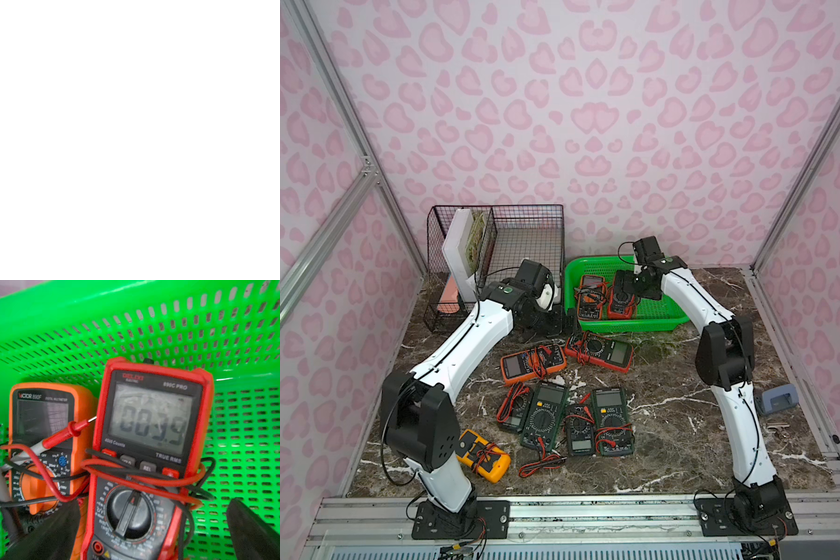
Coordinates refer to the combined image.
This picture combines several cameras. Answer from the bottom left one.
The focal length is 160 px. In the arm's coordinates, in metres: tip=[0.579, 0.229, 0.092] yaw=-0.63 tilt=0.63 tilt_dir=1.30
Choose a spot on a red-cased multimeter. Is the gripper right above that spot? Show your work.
Red-cased multimeter: pixel (150, 415)
Where the gripper would land: (156, 504)
Error right in the picture ≈ -0.003 m
Error up in the picture ≈ 0.053 m
Picture right, in the arm's axes = (cos(yaw), sin(yaw)) = (cos(-0.63), sin(-0.63)) = (0.808, -0.589)
Picture up, in the arm's axes = (-sin(yaw), cos(yaw)) = (0.589, 0.808)
Move = error right × picture right + error up × picture up = -0.003 × (0.808, -0.589) + 0.053 × (0.589, 0.808) = (0.029, 0.045) m
Goal = tip + move = (0.579, 0.229) + (0.029, 0.045) = (0.608, 0.274) m
Distance to move = √(0.029² + 0.045²) = 0.054 m
Lined up (within 0.02 m)? 0.054 ≥ 0.02, so no
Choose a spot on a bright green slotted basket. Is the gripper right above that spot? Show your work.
Bright green slotted basket: pixel (270, 341)
Where the gripper would land: (156, 504)
Error right in the picture ≈ 0.079 m
Error up in the picture ≈ 0.104 m
Picture right, in the arm's axes = (cos(yaw), sin(yaw)) = (cos(-0.63), sin(-0.63)) = (0.808, -0.589)
Picture up, in the arm's axes = (-sin(yaw), cos(yaw)) = (0.589, 0.808)
Move = error right × picture right + error up × picture up = 0.079 × (0.808, -0.589) + 0.104 × (0.589, 0.808) = (0.125, 0.038) m
Goal = tip + move = (0.579, 0.229) + (0.125, 0.038) = (0.704, 0.267) m
Distance to move = √(0.125² + 0.038²) = 0.131 m
Lined up (within 0.02 m)? 0.131 ≥ 0.02, so no
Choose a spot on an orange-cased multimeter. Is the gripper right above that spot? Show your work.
Orange-cased multimeter: pixel (39, 415)
Where the gripper would land: (156, 504)
Error right in the picture ≈ -0.112 m
Error up in the picture ≈ 0.058 m
Picture right, in the arm's axes = (cos(yaw), sin(yaw)) = (cos(-0.63), sin(-0.63)) = (0.808, -0.589)
Picture up, in the arm's axes = (-sin(yaw), cos(yaw)) = (0.589, 0.808)
Move = error right × picture right + error up × picture up = -0.112 × (0.808, -0.589) + 0.058 × (0.589, 0.808) = (-0.056, 0.113) m
Goal = tip + move = (0.579, 0.229) + (-0.056, 0.113) = (0.523, 0.342) m
Distance to move = √((-0.056)² + 0.113²) = 0.126 m
Lined up (within 0.02 m)? 0.126 ≥ 0.02, so no
